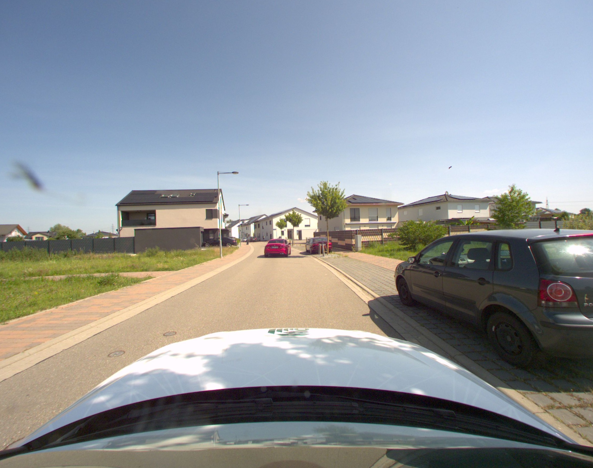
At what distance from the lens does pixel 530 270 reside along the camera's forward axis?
273 centimetres

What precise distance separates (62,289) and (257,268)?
7186 mm

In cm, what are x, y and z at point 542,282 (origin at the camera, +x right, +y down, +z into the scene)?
(245, 48, 265)

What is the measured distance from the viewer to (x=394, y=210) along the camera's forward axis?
4176cm

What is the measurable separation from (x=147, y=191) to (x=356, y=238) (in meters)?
33.5

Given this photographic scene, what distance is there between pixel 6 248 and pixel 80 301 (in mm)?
38224

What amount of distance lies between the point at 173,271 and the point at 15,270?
29.0ft

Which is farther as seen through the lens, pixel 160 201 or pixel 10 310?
pixel 160 201

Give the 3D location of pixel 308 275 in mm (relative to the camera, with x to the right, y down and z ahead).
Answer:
(443, 1608, 9945)

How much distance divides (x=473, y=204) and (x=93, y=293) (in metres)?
51.1

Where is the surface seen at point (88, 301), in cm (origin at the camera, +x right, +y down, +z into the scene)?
(-500, 159, 583)

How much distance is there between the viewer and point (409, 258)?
482 centimetres

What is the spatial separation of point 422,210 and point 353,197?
14.3 metres

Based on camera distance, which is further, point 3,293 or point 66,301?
point 3,293

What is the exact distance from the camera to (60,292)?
6665 millimetres

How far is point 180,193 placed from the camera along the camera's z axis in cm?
3805

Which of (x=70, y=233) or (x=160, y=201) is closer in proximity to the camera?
(x=160, y=201)

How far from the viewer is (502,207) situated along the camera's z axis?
1990cm

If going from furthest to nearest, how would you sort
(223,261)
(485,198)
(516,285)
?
(485,198) → (223,261) → (516,285)

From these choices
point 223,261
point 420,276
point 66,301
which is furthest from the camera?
point 223,261

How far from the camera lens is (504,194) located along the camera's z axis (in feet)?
67.0

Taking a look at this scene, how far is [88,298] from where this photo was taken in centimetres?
612

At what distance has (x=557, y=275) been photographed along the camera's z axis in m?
2.59
